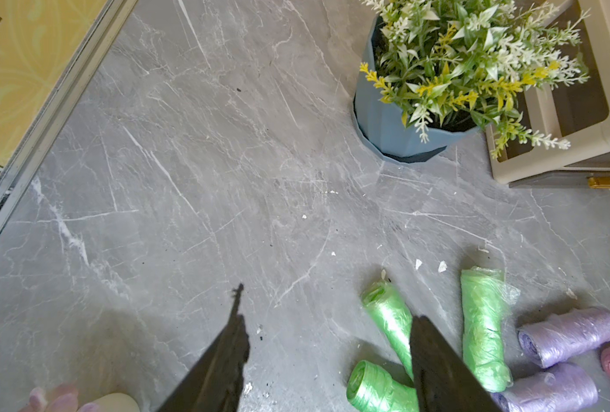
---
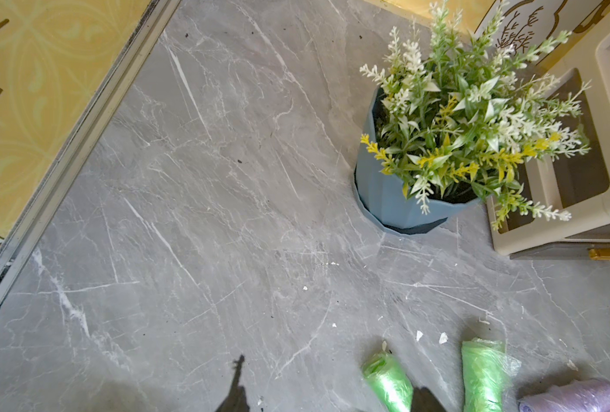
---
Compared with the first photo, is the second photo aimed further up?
yes

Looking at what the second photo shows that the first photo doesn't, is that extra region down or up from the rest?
up

